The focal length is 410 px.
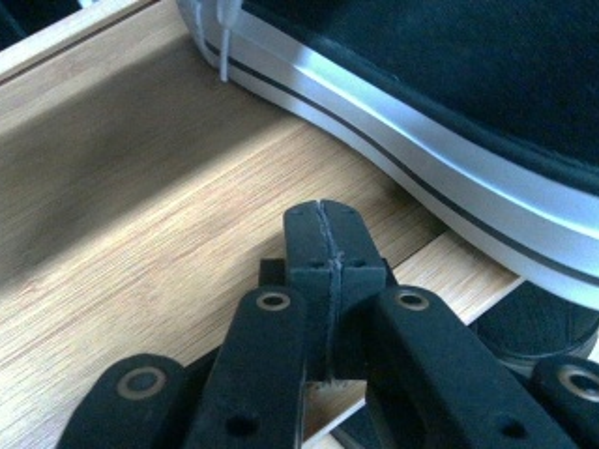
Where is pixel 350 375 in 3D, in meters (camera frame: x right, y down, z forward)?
(0.010, 0.030, 0.082)

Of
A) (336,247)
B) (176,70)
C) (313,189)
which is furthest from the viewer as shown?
(176,70)

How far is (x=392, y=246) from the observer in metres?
0.115

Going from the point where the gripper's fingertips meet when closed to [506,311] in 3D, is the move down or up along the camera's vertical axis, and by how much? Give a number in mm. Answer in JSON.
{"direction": "down", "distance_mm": 36}

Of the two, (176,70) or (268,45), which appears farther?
(176,70)

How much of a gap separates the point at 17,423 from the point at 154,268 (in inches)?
2.14

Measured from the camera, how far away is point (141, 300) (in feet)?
0.387

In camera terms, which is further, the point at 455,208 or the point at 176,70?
the point at 176,70

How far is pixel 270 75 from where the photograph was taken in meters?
0.138

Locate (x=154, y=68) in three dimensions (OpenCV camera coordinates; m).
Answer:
(-0.065, -0.070, 0.177)

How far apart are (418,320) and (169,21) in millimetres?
191

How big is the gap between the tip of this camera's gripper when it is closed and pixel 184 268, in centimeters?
4.0

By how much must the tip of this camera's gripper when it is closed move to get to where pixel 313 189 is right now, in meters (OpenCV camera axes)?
(0.000, -0.018, 0.015)

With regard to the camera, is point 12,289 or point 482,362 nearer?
point 482,362

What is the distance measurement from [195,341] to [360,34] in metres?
0.093

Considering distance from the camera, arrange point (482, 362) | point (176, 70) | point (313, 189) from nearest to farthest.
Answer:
point (482, 362), point (313, 189), point (176, 70)

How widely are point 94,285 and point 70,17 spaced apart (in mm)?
161

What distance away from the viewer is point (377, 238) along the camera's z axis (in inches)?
4.60

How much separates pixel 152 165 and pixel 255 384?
113mm

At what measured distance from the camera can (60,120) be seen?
0.170 m

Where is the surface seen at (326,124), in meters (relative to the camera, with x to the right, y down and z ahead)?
(0.008, -0.032, 0.130)

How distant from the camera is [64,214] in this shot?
0.142 meters

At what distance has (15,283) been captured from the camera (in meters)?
0.130

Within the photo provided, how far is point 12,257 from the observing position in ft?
0.446

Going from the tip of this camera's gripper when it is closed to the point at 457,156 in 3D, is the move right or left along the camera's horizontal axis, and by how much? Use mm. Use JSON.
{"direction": "right", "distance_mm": 34}

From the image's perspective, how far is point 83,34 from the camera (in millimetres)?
197

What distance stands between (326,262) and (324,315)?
1.1 centimetres
